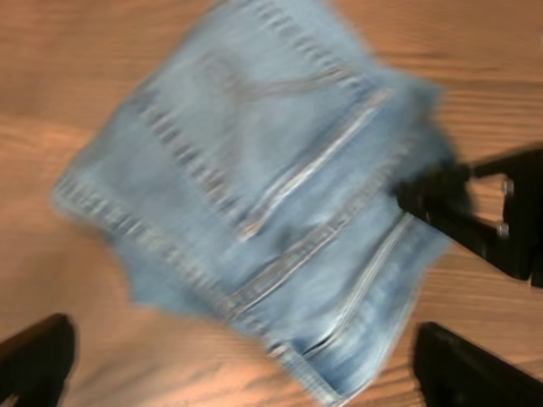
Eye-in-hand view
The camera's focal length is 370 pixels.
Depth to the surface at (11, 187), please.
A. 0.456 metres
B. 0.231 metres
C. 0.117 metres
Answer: B. 0.231 metres
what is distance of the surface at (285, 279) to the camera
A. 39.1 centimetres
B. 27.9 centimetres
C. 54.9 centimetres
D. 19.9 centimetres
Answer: B. 27.9 centimetres
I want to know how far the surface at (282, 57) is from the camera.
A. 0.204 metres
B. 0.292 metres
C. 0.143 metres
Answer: B. 0.292 metres
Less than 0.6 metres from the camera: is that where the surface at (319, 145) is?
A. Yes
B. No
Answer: A. Yes
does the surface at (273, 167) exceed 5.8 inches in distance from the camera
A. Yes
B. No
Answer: A. Yes
